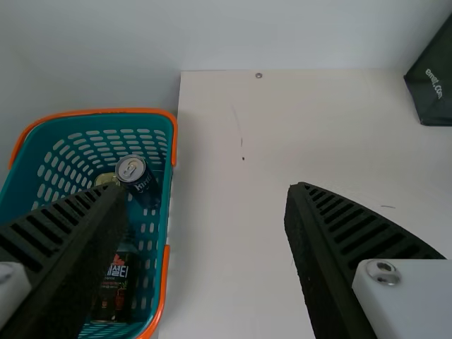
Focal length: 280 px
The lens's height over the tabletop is 0.45 metres.
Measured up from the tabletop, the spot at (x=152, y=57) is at 0.04 metres.
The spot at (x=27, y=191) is 0.03 metres above the tabletop.
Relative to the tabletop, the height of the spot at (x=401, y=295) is 0.38 metres.
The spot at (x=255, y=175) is 0.00 metres above the tabletop.
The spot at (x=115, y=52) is 0.06 metres above the tabletop.
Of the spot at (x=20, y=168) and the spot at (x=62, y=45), the spot at (x=62, y=45) is higher.
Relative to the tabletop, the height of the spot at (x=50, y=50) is 0.07 metres.
